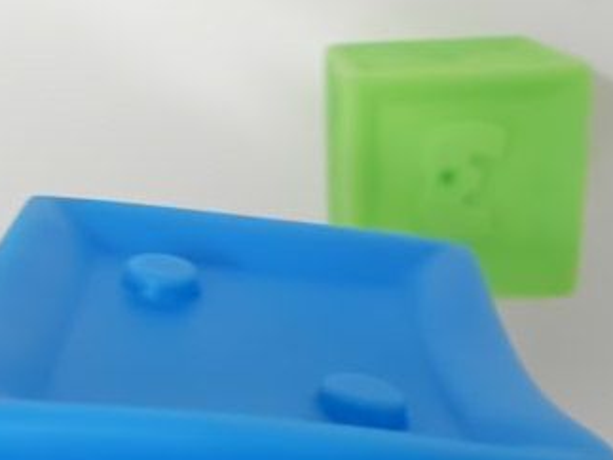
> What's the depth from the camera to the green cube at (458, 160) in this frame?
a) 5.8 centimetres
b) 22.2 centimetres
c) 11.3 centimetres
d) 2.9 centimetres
b
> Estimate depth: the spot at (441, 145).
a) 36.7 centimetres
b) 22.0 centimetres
b
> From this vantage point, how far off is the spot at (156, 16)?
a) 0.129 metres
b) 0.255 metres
b
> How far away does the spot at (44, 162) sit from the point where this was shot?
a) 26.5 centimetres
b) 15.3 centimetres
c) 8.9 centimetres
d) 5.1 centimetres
a
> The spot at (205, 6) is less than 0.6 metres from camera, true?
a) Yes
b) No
a
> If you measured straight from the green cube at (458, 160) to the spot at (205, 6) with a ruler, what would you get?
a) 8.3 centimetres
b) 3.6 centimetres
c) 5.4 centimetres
a
